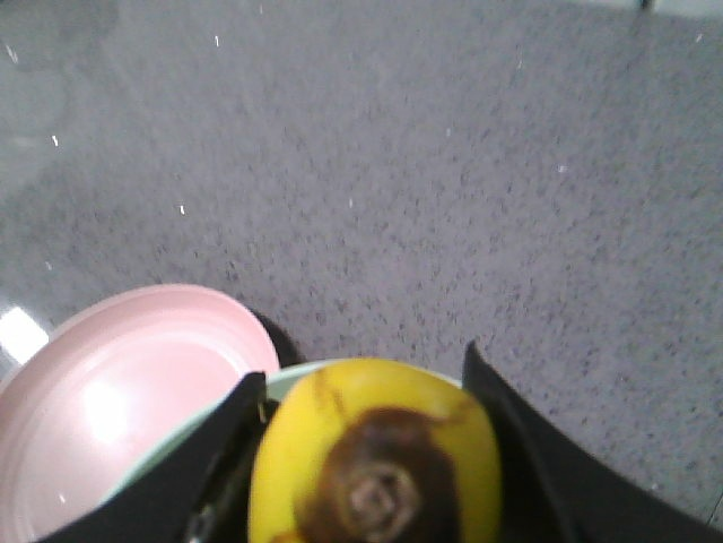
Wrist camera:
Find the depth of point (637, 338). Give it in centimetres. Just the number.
29.8
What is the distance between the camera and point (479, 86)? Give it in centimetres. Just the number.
45.9
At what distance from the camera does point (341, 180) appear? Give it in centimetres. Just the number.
43.1
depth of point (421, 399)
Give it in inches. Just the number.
3.5
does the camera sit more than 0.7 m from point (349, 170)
nope
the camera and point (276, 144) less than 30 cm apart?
nope
